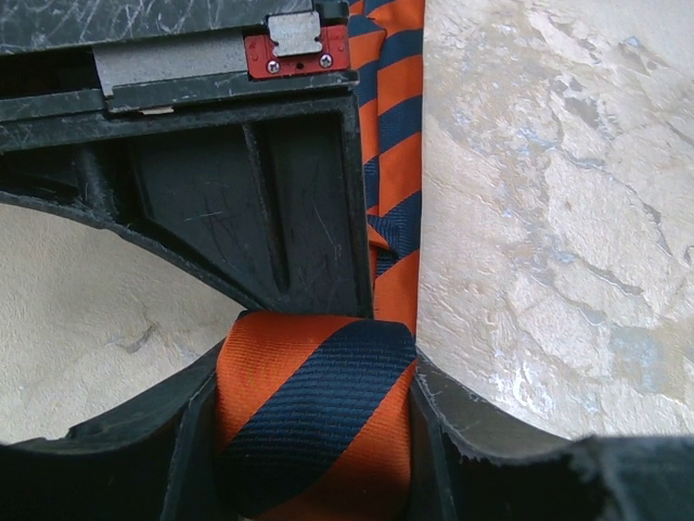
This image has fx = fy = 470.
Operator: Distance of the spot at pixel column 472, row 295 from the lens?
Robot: I'd say 17.0 cm.
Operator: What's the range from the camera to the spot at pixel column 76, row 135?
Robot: Roughly 9.3 cm from the viewpoint.
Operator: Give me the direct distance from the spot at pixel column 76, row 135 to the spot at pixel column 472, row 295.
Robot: It comes to 13.2 cm.
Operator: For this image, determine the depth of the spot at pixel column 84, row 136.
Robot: Roughly 9.3 cm.
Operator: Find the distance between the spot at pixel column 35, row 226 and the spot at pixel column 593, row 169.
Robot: 23.1 cm
